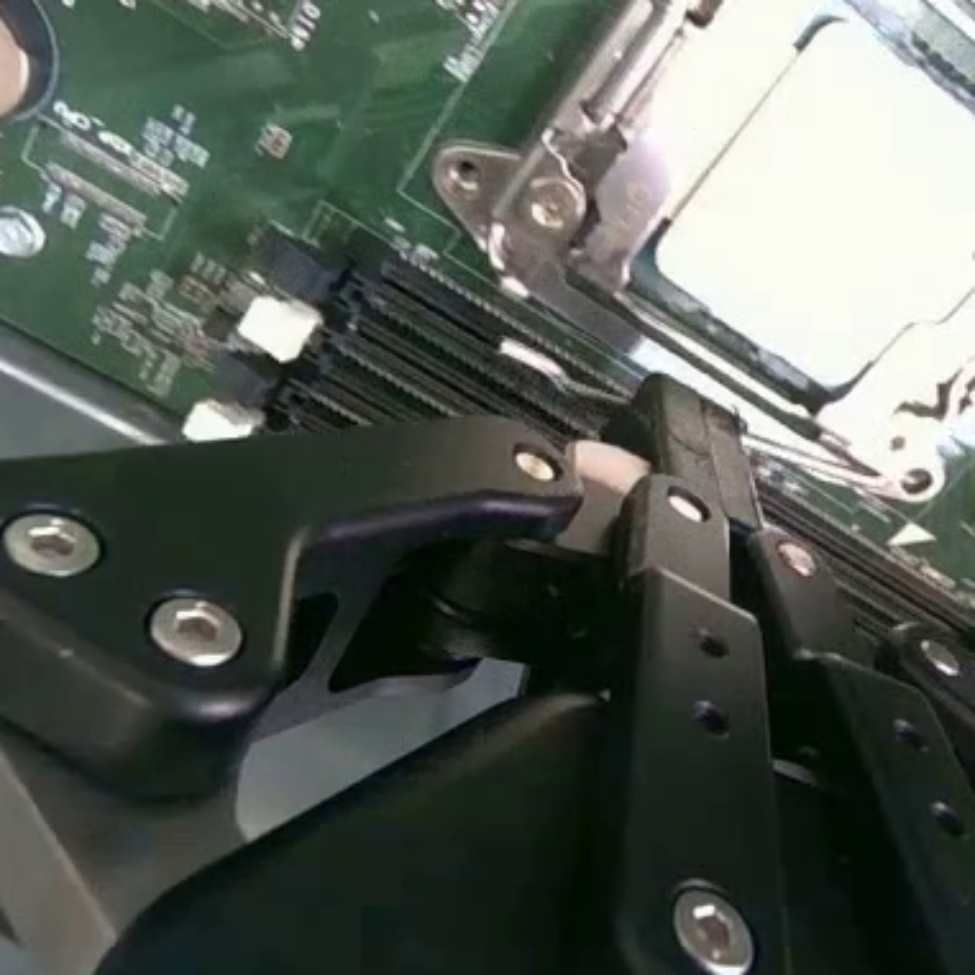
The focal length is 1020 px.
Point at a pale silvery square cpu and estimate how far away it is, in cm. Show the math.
Position in the image: (858, 206)
Opposite edges: (753, 342), (942, 90)
Size in pixels = sqrt((942 - 753)**2 + (342 - 90)**2) = 315 px
Actual size ~ 4.5 cm
Depth = focal length * actual size / size in pixels = 1020 * 4.5 / 315 = 14.6 cm
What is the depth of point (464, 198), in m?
0.155
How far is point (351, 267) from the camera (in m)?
0.148
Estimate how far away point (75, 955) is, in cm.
6.3
